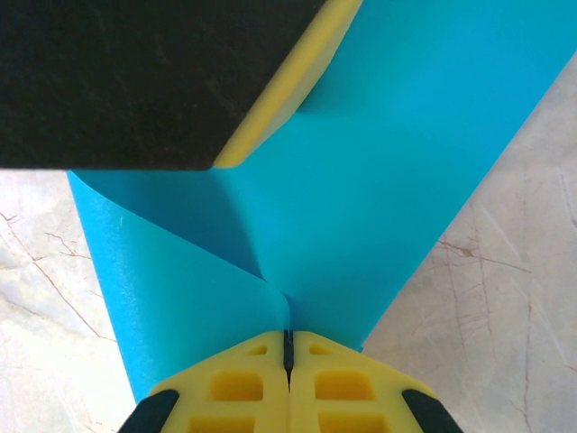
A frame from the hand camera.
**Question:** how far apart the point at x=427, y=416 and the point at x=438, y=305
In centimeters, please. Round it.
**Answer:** 3

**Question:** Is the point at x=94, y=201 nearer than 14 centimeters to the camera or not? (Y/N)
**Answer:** Y

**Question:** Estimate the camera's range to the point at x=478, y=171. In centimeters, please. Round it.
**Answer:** 8

